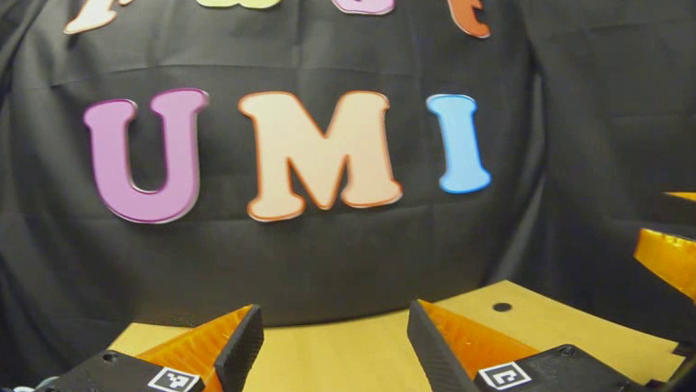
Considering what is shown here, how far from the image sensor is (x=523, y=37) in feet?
2.605

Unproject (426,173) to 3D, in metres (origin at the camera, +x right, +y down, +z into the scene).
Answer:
(0.183, -0.058, 0.663)

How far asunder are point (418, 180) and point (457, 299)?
37.2cm

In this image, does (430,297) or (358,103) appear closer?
(358,103)

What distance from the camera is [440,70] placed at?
0.695 metres

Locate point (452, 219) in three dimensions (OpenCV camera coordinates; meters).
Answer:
(0.262, 0.068, 0.699)

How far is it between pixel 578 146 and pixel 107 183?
1274 mm

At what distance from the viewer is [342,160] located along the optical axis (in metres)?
0.591

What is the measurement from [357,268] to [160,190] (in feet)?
1.519

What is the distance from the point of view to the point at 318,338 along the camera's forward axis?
57.2 cm

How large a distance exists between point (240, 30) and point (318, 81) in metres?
0.233

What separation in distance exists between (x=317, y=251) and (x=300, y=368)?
11.11 inches

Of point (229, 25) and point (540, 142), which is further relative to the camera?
point (540, 142)

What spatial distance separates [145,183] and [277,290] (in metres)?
0.382

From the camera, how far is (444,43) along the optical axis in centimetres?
70.1

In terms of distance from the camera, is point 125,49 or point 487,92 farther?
point 487,92

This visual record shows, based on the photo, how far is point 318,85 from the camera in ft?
1.908

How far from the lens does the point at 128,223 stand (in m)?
0.488

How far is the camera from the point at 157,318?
545mm

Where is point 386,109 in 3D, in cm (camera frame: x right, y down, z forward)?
(9.0, -22.0, 63.0)

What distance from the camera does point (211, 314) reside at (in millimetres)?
577
